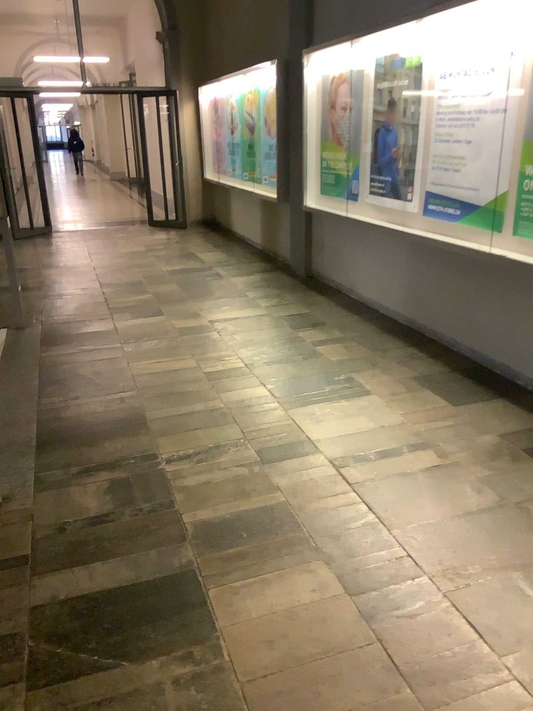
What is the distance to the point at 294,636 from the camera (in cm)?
186

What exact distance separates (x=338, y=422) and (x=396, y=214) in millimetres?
2104

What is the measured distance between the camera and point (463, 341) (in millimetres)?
4102

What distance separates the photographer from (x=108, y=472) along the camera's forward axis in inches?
110

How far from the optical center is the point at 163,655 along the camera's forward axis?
1.80 metres

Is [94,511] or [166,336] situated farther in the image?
[166,336]

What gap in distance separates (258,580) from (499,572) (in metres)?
0.86

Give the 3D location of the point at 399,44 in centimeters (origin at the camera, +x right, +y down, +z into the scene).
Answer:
(96, -216, 420)

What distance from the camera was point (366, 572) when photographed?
2.12 meters

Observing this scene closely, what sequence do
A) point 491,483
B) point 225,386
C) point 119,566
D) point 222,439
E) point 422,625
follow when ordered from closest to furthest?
point 422,625 → point 119,566 → point 491,483 → point 222,439 → point 225,386

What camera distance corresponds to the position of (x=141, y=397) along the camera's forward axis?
141 inches

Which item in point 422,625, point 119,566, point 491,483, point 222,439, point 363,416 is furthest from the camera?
point 363,416

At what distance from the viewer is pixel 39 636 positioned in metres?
1.87

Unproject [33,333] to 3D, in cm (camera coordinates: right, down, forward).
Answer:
(-188, -12, 477)

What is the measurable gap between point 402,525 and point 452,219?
235cm

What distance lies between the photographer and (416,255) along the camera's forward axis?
4508 millimetres

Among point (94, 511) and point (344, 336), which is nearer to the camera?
point (94, 511)

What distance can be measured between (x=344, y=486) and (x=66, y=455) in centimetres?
138

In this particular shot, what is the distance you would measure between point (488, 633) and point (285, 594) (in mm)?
655

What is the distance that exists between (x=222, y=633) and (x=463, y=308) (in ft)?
9.51

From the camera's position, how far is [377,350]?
428 centimetres

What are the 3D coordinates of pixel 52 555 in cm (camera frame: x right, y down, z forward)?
(-81, 79, 223)

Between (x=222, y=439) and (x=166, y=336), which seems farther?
(x=166, y=336)
